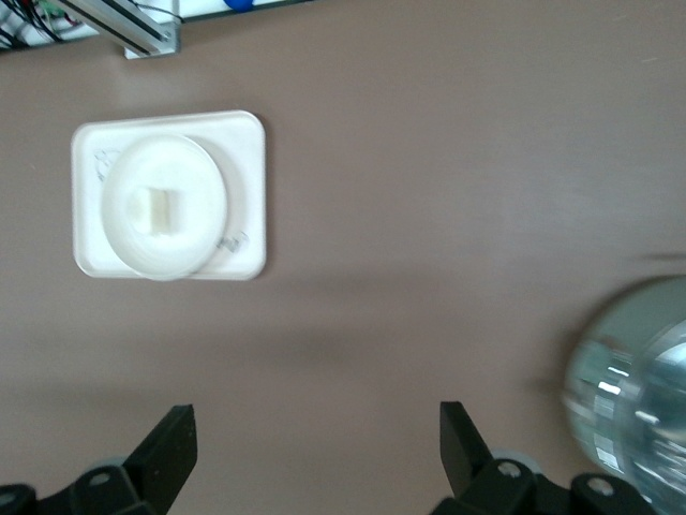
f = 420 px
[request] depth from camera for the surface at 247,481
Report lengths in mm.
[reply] About 565 mm.
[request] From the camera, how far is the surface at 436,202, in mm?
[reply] About 489 mm.
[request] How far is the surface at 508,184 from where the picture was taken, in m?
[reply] About 0.468 m.
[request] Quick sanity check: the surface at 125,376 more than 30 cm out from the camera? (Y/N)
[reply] Y.
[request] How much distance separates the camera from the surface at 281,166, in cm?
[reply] About 53.6 cm.
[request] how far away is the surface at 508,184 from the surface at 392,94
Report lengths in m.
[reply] About 0.172 m.
